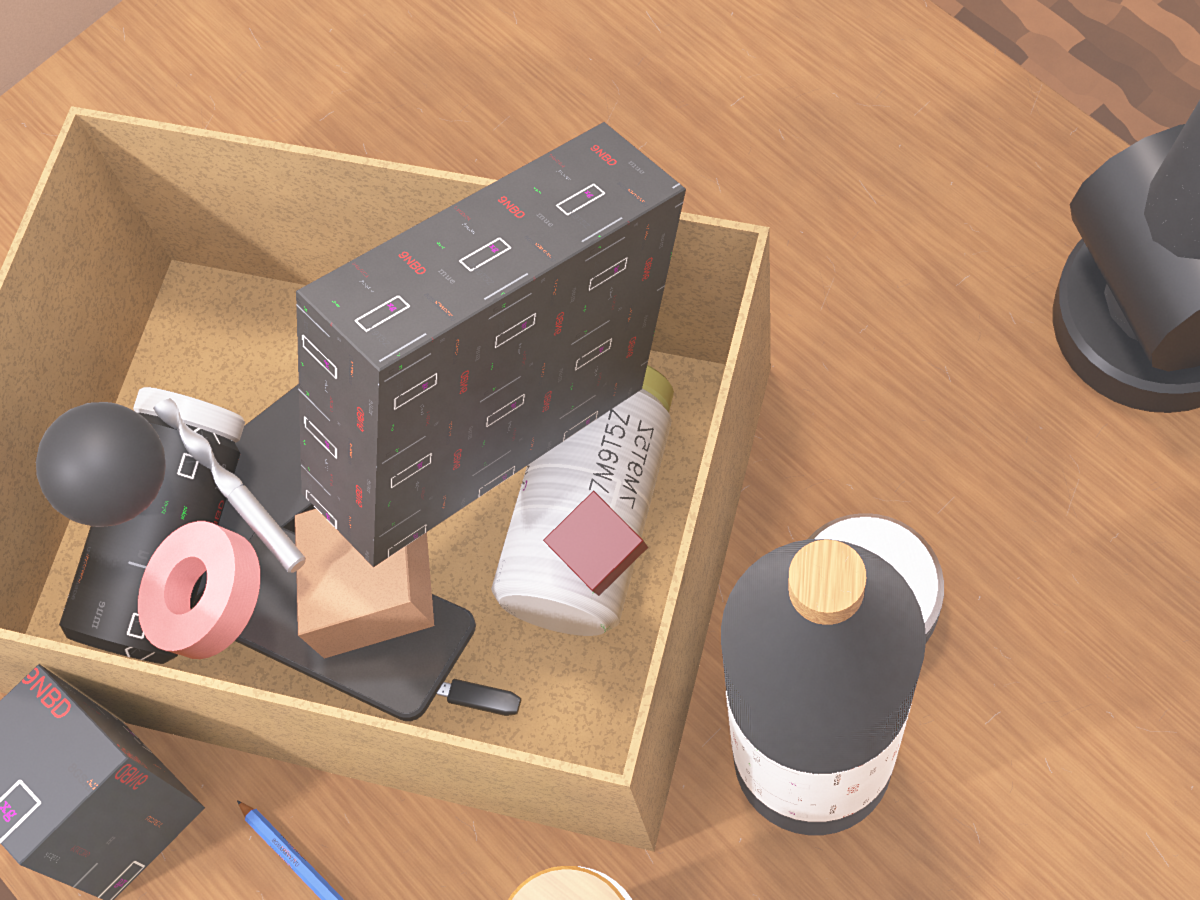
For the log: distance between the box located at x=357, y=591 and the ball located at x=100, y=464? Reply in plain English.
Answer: Estimated: 5.9 in.
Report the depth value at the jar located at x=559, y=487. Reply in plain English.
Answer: 37.5 in from the camera.
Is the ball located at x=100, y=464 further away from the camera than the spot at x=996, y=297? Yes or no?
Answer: No
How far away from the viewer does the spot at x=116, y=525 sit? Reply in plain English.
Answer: Somewhere near 37.4 in.
